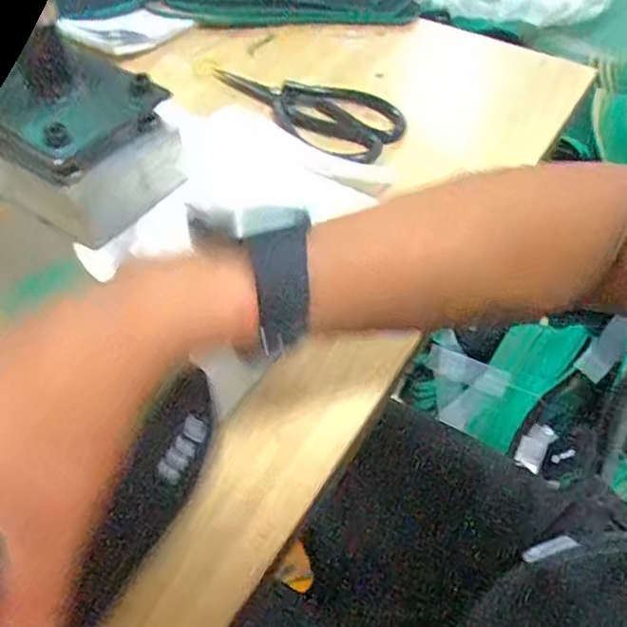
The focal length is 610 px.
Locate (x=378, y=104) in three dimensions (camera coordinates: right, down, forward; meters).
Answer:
(0.057, -0.182, 0.531)

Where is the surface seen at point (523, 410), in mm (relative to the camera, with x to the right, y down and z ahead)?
(330, 153, 955)

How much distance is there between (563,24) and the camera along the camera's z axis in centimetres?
180.8

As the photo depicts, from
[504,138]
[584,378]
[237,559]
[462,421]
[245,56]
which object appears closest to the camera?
[237,559]

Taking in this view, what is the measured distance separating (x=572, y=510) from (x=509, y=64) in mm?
434

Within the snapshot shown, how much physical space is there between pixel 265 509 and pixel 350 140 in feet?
1.035

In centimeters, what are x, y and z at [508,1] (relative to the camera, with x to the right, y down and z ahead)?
(48.2, -77.0, 150.3)

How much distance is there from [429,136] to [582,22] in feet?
4.464

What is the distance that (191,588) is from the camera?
1.013ft

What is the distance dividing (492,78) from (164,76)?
1.146 ft

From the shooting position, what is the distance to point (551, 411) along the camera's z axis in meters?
0.940

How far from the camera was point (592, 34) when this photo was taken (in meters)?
1.940

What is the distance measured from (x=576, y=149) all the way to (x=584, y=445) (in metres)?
0.436

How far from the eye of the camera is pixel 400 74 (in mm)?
747

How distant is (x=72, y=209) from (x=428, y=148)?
0.629 m

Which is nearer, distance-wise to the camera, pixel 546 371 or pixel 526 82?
pixel 526 82

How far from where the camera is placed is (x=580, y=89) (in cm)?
61.0

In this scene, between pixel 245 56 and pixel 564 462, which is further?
pixel 564 462

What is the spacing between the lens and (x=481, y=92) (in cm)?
70.0

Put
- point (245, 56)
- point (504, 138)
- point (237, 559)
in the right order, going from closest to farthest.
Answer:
point (237, 559) → point (245, 56) → point (504, 138)

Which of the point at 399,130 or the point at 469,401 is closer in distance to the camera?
the point at 399,130

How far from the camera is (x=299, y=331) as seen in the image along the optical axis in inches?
9.33

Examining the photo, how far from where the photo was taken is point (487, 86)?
0.682m
